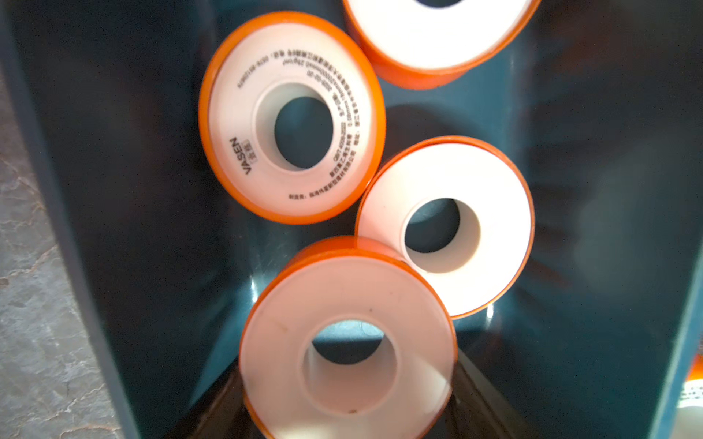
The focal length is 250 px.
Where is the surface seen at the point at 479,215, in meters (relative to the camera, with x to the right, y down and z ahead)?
(0.050, -0.001, 0.096)

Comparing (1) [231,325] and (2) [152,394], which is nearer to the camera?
(2) [152,394]

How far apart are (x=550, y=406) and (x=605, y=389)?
0.026 m

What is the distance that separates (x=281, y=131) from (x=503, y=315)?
13.9 centimetres

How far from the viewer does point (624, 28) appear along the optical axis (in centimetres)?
7.1

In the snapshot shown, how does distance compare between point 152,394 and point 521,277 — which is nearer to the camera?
point 152,394

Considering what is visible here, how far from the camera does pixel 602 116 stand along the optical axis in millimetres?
77

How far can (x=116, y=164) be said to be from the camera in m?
0.075

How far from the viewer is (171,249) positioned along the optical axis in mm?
94

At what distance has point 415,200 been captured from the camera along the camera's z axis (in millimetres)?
96

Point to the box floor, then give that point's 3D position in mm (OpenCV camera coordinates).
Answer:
(608, 227), at (81, 3, 77)

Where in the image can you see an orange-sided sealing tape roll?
(348, 289)

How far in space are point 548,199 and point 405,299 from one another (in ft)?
0.235

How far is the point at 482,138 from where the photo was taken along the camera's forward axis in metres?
0.114

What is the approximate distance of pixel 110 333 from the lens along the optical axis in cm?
7.3

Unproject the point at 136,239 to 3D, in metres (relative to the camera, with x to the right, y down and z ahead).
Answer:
(-0.069, 0.007, 0.081)

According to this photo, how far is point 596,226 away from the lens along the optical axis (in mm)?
81

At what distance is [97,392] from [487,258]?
0.243 metres

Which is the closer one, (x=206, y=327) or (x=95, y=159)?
(x=95, y=159)
